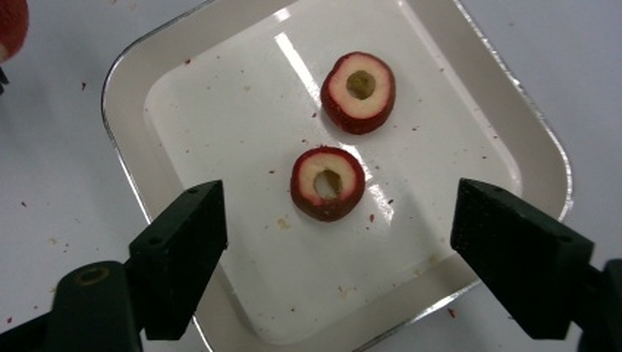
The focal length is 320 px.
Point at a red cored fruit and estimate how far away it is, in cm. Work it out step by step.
Pixel: (357, 94)
Endpoints: (338, 125), (381, 60)
Size in pixels = √((381 - 338)² + (125 - 60)²) = 78 px
Actual size ≈ 2.9 cm
Depth = focal length × actual size / size in pixels = 320 × 2.9 / 78 = 11.9 cm
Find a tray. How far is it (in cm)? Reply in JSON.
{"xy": [214, 115], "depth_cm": 14.4}
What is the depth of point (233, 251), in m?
0.135
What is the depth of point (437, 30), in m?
0.139
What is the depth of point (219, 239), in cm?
9.2
